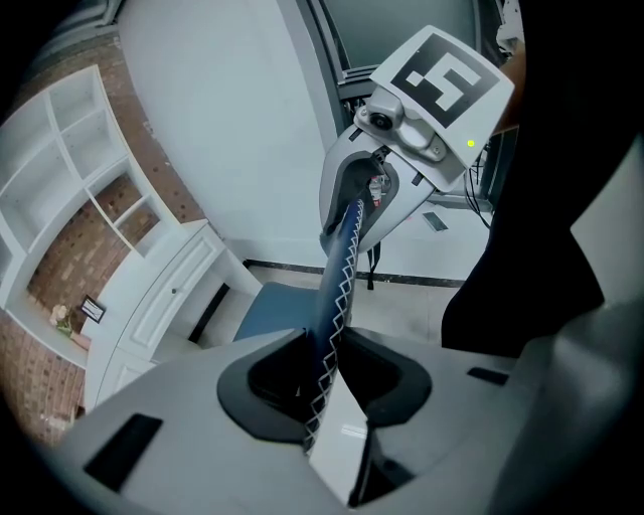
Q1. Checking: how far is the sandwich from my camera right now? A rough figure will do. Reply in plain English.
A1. There isn't a sandwich in this view.

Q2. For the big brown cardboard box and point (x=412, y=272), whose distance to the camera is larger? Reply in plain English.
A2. The camera can't see the big brown cardboard box from here.

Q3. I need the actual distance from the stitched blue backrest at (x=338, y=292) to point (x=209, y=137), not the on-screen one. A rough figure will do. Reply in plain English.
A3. The direct distance between the stitched blue backrest at (x=338, y=292) and point (x=209, y=137) works out to 97 centimetres.

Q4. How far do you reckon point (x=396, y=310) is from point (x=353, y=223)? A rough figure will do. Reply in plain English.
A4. The 3D distance between point (x=396, y=310) and point (x=353, y=223) comes to 90 centimetres.

